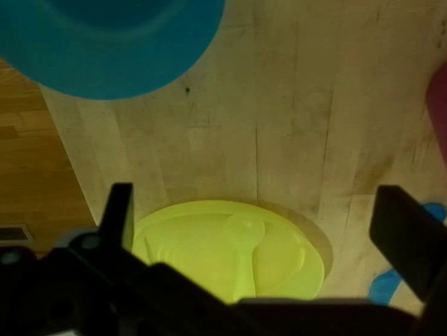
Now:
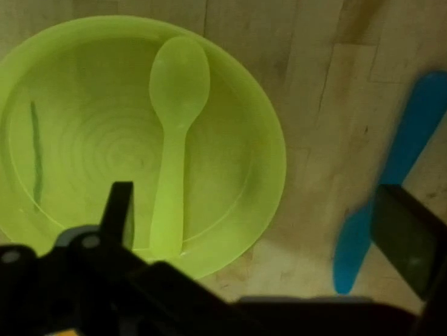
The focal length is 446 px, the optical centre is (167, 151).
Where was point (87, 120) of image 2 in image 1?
[184, 243]
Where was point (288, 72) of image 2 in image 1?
[322, 210]
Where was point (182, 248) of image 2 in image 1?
hidden
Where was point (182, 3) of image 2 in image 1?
[242, 184]
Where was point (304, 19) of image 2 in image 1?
[330, 185]
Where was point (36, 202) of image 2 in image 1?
hidden
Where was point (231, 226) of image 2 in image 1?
[291, 289]
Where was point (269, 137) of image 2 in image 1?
[312, 251]
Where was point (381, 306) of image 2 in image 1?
on the gripper
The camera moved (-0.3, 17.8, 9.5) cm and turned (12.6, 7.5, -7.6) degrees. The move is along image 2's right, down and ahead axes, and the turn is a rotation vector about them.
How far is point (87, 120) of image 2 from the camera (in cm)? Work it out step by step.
Match in image 1: (184, 243)
Lens distortion: small
With the camera's turn undone = (184, 243) rotated by (-12.6, -7.5, 7.6) degrees = (104, 350)
Shift in y = 350 - 120 = 230 px
Pixels from centre = 350 - 151 = 199 px
Depth = (focal length * move down - pixels from centre * move ahead) / shift = (446 * 17.8 - 199 * 9.5) / 230 = (7938.8 - 1890.5) / 230 = 6048.3 / 230 = 26.3 cm
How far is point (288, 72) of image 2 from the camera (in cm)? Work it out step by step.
Match in image 1: (322, 210)
Lens distortion: small
With the camera's turn undone = (322, 210) rotated by (-12.6, -7.5, 7.6) degrees = (250, 327)
Shift in y = 327 - 72 = 255 px
Pixels from centre = 327 - 151 = 176 px
Depth = (focal length * move down - pixels from centre * move ahead) / shift = (446 * 17.8 - 176 * 9.5) / 255 = (7938.8 - 1672) / 255 = 6266.8 / 255 = 24.6 cm
